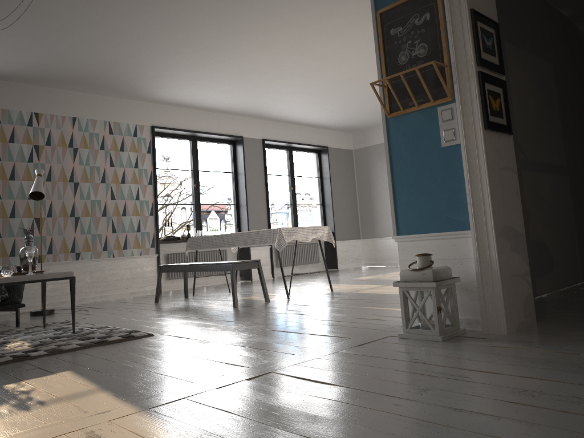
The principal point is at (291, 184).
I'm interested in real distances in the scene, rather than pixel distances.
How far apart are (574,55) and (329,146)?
5659 millimetres

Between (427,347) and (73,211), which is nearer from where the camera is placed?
(427,347)

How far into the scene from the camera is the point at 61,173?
22.9 feet

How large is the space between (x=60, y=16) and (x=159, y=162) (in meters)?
38.8

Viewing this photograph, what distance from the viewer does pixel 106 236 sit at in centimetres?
728

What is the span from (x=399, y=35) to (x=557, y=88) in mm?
2796

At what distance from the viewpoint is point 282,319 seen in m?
4.05

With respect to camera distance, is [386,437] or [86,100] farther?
[86,100]

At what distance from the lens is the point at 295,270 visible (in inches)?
398

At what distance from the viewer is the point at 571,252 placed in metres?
4.94

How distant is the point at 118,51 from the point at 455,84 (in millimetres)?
4300

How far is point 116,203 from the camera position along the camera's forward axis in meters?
7.45

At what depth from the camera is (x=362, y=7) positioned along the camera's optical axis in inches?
208

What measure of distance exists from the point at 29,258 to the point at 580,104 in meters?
5.90

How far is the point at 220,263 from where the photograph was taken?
5370 mm

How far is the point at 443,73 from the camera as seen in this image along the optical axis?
3.18 metres

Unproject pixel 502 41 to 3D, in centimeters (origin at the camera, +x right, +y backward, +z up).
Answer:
(187, -448, 127)

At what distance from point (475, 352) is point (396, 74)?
173cm

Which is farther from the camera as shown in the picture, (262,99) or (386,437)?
(262,99)

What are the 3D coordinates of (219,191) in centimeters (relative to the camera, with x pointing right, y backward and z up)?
(-667, -4668, -68)

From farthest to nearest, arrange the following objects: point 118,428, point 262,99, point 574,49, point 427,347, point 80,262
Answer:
point 262,99
point 80,262
point 574,49
point 427,347
point 118,428

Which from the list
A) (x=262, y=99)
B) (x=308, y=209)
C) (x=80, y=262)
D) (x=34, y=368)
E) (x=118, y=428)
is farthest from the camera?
(x=308, y=209)

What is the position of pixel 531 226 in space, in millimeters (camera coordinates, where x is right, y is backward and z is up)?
(2074, -4363, -360)
